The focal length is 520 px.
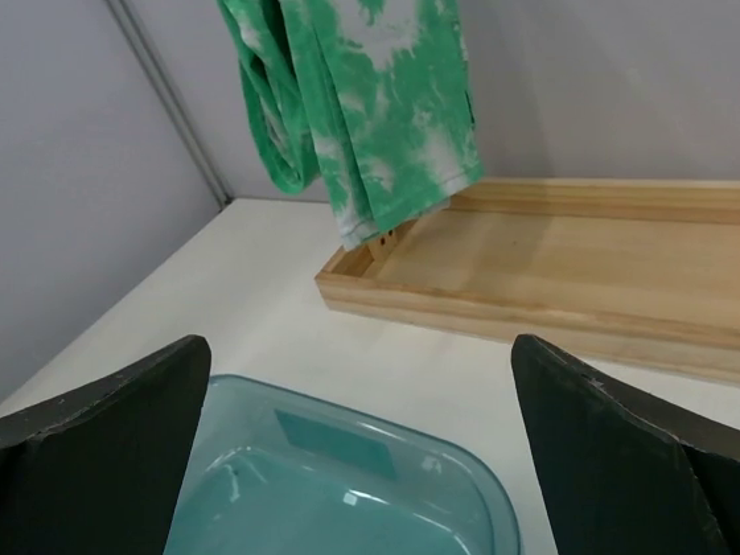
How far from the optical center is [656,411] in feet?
0.295

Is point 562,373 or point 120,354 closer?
point 562,373

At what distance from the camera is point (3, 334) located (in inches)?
31.15

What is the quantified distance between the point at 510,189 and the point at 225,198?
62.9 cm

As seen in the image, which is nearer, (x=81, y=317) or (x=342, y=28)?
(x=342, y=28)

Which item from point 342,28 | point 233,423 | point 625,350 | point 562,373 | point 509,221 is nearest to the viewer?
point 562,373

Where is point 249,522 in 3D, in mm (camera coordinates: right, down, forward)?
(-109, 221, 464)

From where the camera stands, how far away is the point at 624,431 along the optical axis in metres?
0.086

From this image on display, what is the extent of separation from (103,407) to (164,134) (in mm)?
978

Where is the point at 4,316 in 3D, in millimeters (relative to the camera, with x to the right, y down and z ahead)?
(-562, 60, 790)

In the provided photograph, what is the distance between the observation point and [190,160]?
1.014 metres

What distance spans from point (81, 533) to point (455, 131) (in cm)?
45.5

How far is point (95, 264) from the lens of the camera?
892 millimetres

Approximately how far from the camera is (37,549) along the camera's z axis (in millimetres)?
74

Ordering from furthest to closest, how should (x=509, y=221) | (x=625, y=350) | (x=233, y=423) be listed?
(x=509, y=221) > (x=233, y=423) > (x=625, y=350)

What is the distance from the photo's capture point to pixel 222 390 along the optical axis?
494mm

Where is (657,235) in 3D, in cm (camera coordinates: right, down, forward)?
(32.5, -4.7, 57.9)

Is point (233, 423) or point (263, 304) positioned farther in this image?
point (263, 304)

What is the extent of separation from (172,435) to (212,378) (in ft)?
1.313

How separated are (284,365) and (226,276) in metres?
0.254

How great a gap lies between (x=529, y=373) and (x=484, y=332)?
1.349ft

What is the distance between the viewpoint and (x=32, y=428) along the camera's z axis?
0.081m

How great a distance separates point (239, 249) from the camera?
86.5 centimetres
